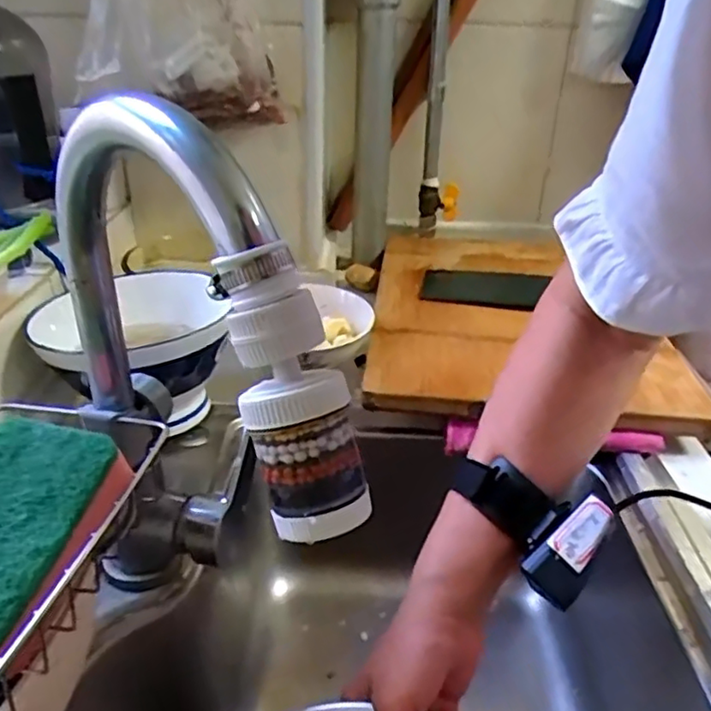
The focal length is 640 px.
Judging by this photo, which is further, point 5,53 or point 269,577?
point 269,577

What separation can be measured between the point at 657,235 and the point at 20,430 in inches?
12.85

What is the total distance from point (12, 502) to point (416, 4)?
2.594ft

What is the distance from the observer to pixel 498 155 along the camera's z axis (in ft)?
3.086

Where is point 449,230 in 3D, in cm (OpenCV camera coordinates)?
(14.5, -19.3, 98.2)

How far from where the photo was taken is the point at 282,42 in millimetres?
709

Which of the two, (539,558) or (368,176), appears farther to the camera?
(368,176)

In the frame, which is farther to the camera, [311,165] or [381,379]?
[311,165]

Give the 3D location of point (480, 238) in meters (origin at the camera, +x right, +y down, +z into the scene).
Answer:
(0.193, -0.180, 0.978)

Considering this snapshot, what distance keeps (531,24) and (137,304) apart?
2.176 feet

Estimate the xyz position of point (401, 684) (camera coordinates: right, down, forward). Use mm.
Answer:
(27, 194, 375)

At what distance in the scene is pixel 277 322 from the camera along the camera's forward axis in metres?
0.222

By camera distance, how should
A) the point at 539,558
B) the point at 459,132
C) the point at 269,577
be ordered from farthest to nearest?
1. the point at 459,132
2. the point at 269,577
3. the point at 539,558

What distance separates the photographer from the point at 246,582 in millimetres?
642

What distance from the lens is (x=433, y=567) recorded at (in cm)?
40.1

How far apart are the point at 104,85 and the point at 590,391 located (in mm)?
605

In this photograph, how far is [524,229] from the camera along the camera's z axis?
0.979 m

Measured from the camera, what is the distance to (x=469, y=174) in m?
0.943

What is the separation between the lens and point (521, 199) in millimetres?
966

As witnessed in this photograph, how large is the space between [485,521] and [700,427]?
272 mm

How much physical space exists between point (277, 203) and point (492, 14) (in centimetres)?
39.5

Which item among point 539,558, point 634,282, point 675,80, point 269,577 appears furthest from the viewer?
point 269,577

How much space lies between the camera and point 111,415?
0.366 metres
